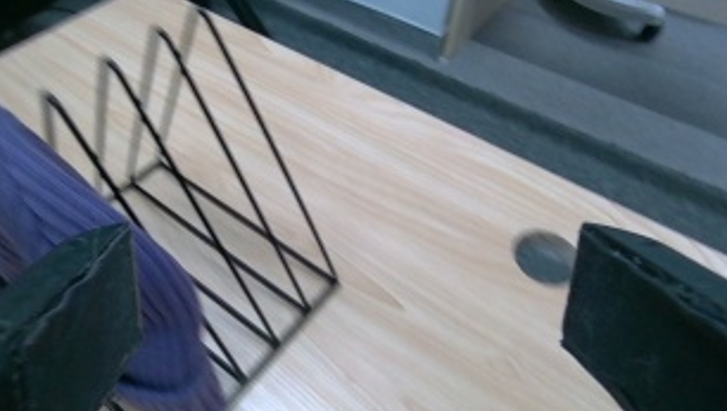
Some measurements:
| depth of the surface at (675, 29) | 1.7 m |
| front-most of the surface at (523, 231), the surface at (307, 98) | The surface at (523, 231) |
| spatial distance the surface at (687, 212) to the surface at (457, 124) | 0.6 m |
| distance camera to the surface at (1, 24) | 1.3 m |
